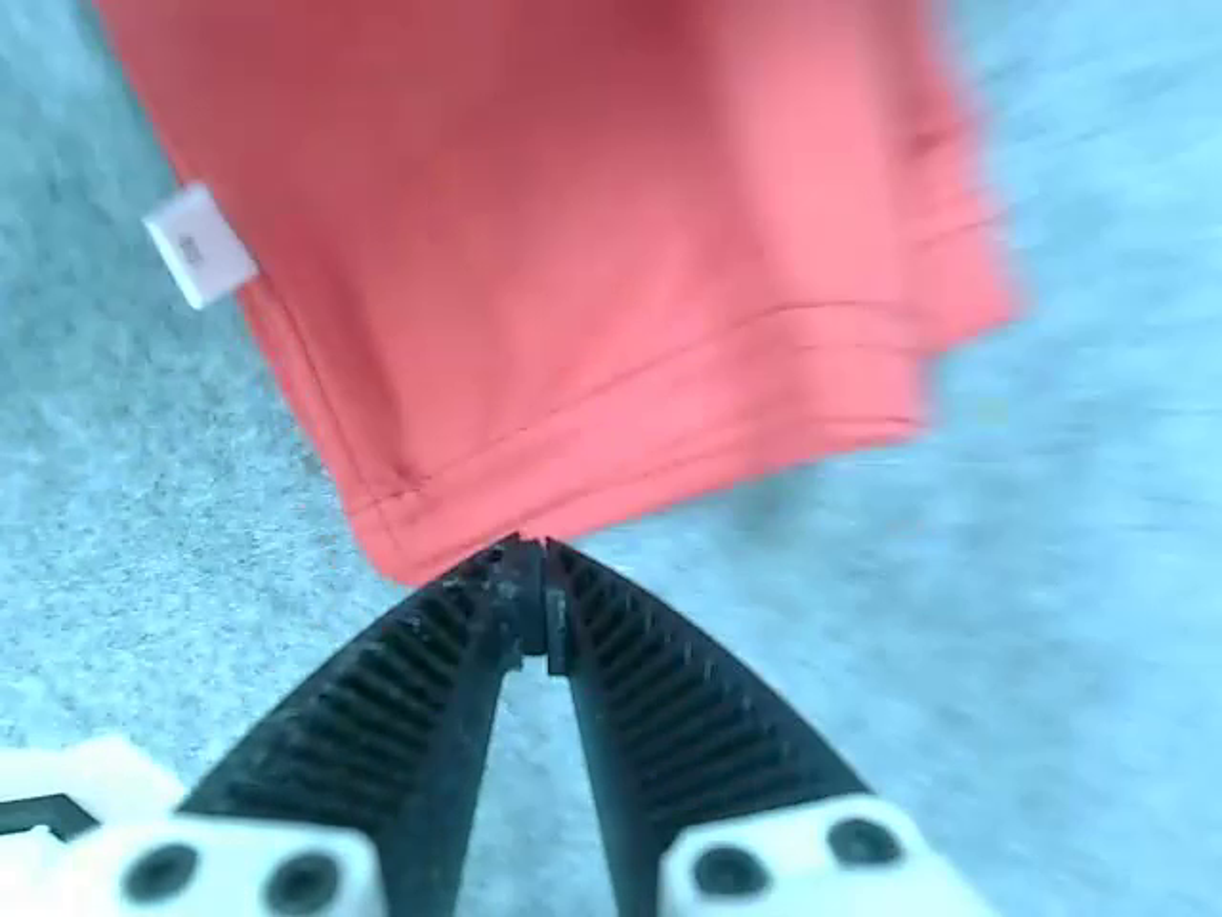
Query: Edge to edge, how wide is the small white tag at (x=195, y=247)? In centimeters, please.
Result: 1.5
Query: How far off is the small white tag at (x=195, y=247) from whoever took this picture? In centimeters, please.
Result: 17.6
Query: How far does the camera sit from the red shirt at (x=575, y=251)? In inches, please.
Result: 7.2
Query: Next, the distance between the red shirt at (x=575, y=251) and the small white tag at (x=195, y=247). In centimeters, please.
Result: 7.7
